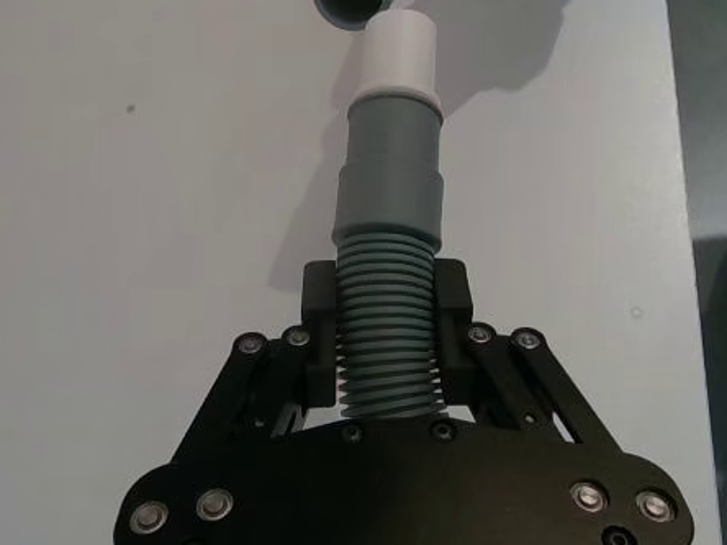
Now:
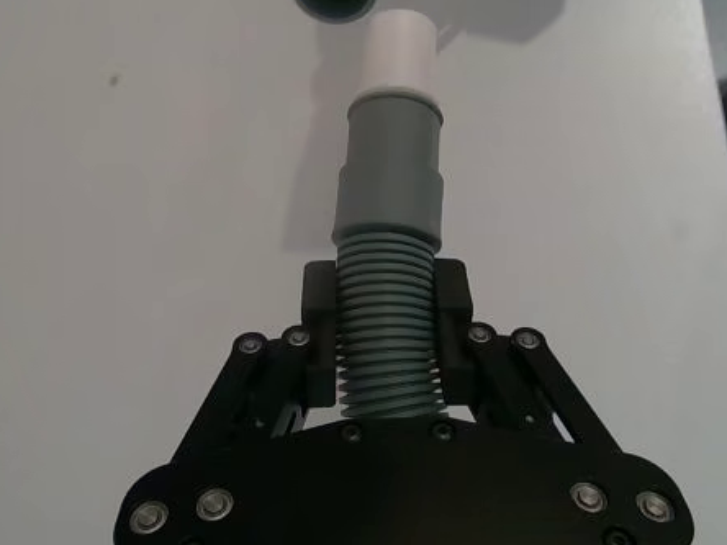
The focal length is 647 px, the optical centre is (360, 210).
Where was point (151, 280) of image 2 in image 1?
[123, 291]
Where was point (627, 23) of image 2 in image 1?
[606, 114]
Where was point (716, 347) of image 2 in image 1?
[663, 430]
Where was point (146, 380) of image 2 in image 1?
[95, 387]
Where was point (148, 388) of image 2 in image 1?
[94, 396]
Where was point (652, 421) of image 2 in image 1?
hidden
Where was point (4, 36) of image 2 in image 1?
[44, 57]
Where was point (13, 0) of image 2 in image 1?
[61, 28]
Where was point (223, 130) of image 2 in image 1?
[221, 162]
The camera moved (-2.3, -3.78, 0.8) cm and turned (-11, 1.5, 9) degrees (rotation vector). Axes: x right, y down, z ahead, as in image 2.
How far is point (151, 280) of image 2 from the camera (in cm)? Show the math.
Same point in image 1: (123, 291)
Lens distortion: small
Without the rotation = (123, 291) rotated by (11, -1.5, -9) degrees = (112, 204)
Shift in y = 204 - 280 = -76 px
Pixels from centre = 204 - 210 = -6 px
Depth = (focal length * move down - pixels from centre * move ahead) / shift = (647 * (-3.78) - (-6) * 0.8) / (-76) = (-2445.66 - (-4.8)) / (-76) = -2440.86 / (-76) = 32.1 cm
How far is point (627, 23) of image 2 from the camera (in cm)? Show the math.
Same point in image 1: (606, 114)
Lens distortion: small
Without the rotation = (606, 114) rotated by (11, -1.5, -9) degrees = (571, -55)
Shift in y = -55 - 23 = -78 px
Pixels from centre = -55 - 210 = -265 px
Depth = (focal length * move down - pixels from centre * move ahead) / shift = (647 * (-3.78) - (-265) * 0.8) / (-78) = (-2445.66 - (-212)) / (-78) = -2233.66 / (-78) = 28.6 cm
